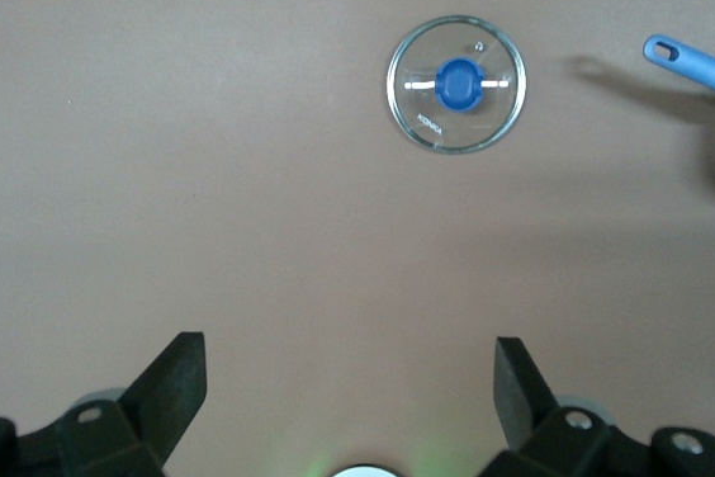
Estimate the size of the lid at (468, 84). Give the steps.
Real size ≈ 17.4 cm
Endpoints: (387, 84), (525, 84)
Size in the image = 525 − 387 = 138 px
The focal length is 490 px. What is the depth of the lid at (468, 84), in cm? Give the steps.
Depth = focal length × real size ÷ size in the image = 490 × 17.4 ÷ 138 = 61.8 cm
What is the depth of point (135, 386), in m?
0.119
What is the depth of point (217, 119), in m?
0.649
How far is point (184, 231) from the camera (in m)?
0.675
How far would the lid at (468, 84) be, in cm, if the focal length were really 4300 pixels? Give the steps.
Depth = focal length × real size ÷ size in the image = 4300 × 17.4 ÷ 138 = 542.2 cm
